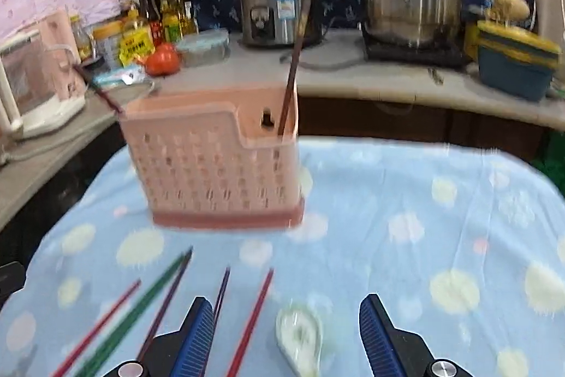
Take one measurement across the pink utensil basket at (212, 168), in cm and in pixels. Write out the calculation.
Physical span ~ 15.3 cm
Opposite edges: (207, 91), (216, 228)
Span in the image = sqrt((216 - 207)**2 + (228 - 91)**2) = 137 px
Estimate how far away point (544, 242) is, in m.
0.301
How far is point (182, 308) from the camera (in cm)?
30.2
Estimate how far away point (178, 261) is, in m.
0.348
